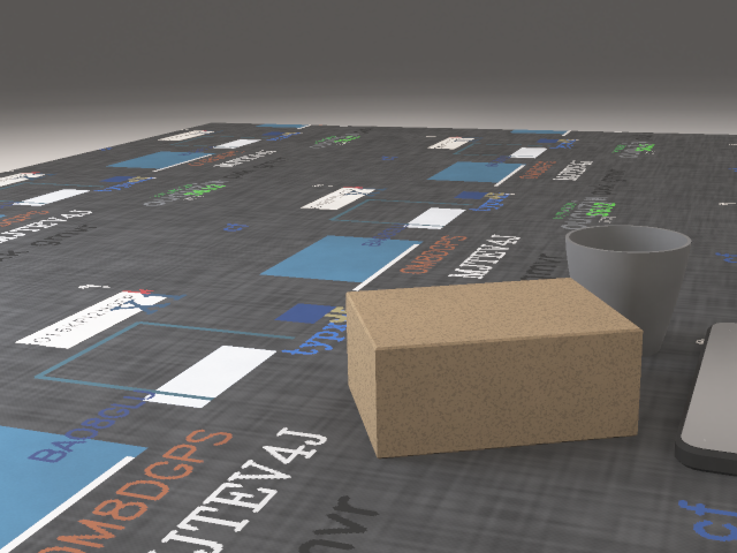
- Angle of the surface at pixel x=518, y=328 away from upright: 90 deg
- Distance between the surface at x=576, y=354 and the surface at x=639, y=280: 9 centimeters
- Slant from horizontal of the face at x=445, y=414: 90 deg
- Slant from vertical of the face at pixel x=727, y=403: 90 deg
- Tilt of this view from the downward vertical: 75 deg
